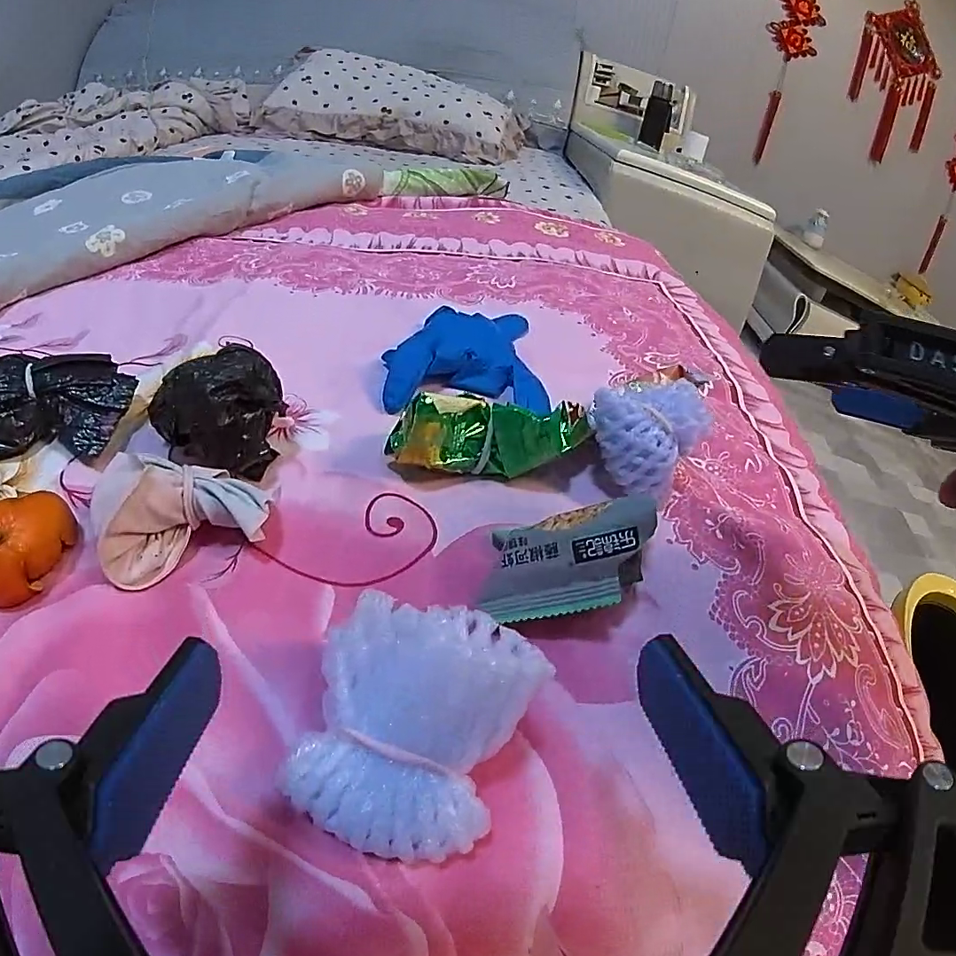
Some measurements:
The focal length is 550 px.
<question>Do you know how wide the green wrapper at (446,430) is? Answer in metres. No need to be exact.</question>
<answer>0.04 m</answer>
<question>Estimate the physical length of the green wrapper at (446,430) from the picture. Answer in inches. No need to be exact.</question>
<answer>4 in</answer>
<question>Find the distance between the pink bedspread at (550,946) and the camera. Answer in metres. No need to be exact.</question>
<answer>0.12 m</answer>
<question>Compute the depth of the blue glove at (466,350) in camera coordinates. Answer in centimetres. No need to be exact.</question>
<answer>34 cm</answer>
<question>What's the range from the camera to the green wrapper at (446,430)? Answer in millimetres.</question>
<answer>264 mm</answer>
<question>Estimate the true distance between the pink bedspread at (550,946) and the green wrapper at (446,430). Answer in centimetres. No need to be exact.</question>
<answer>22 cm</answer>
